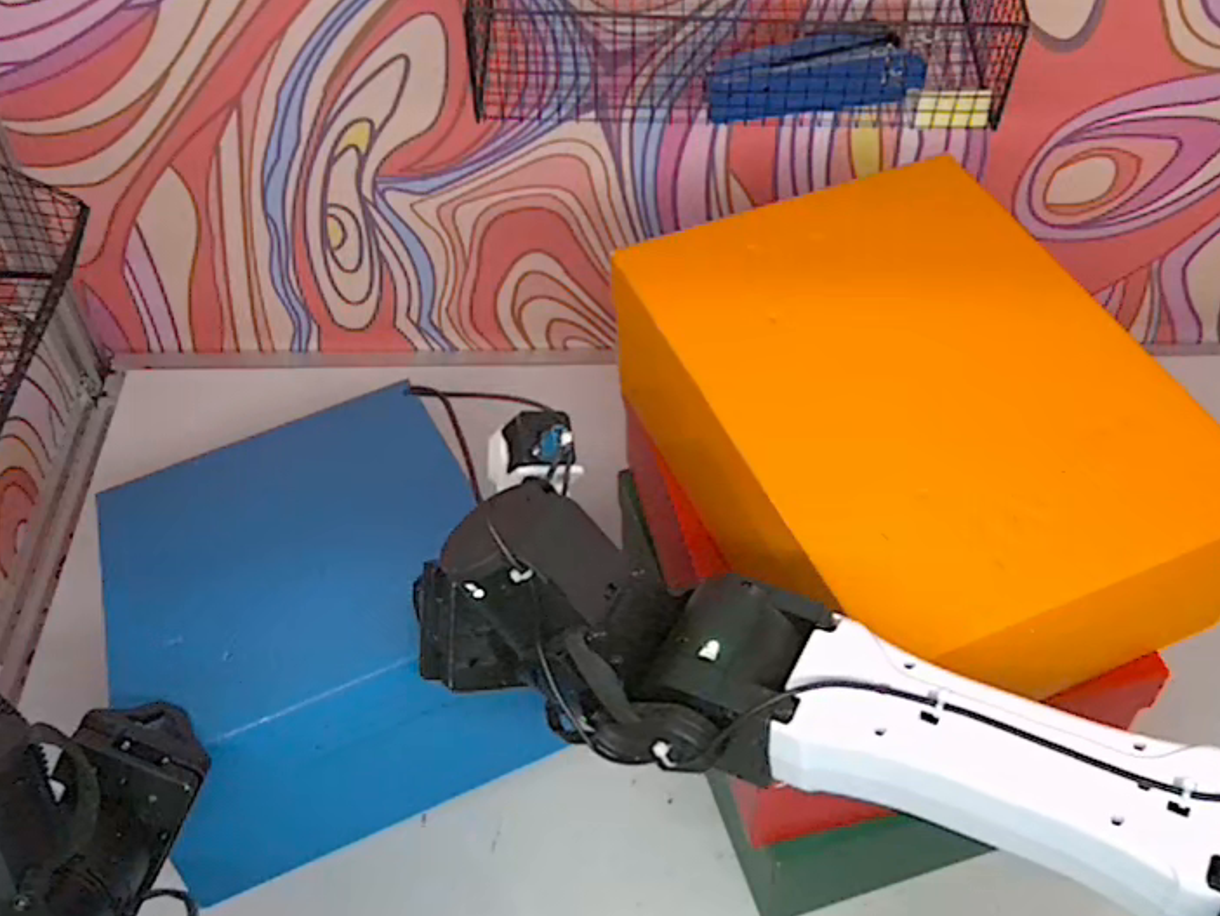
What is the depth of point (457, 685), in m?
0.667
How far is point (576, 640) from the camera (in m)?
0.549
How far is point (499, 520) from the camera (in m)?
0.592
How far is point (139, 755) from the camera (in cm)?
62.3
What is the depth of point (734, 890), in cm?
90.7
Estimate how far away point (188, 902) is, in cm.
63.2
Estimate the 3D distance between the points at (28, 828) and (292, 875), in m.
0.267
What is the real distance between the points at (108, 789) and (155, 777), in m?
0.024
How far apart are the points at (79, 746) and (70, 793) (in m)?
0.026
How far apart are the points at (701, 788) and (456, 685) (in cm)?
18.6
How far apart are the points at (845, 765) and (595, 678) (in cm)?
11.5
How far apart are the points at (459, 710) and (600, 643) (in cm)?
14.3
